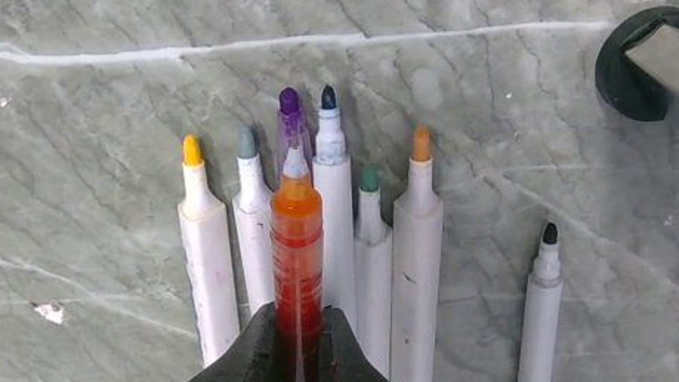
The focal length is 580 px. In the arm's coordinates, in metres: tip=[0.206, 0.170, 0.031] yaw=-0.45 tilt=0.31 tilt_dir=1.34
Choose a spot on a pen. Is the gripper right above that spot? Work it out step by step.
Pen: pixel (542, 302)
Spot straight below the gripper: (300, 319)
Offset right in the image ~ 0.065 m
Offset up in the image ~ -0.003 m
Image right, in the arm's axes = (cos(yaw), sin(yaw)) = (cos(-0.45), sin(-0.45)) = (0.900, -0.435)
Image up, in the arm's axes = (-sin(yaw), cos(yaw)) = (0.435, 0.900)
Move = offset right * image right + offset up * image up = 0.065 * (0.900, -0.435) + (-0.003) * (0.435, 0.900) = (0.057, -0.031) m
New position = tip + move = (0.206, 0.170) + (0.057, -0.031) = (0.263, 0.139) m
Distance to move = sqrt(0.057**2 + (-0.031)**2) = 0.065 m
Lined up (within 0.02 m)? 0.065 >= 0.02, so no
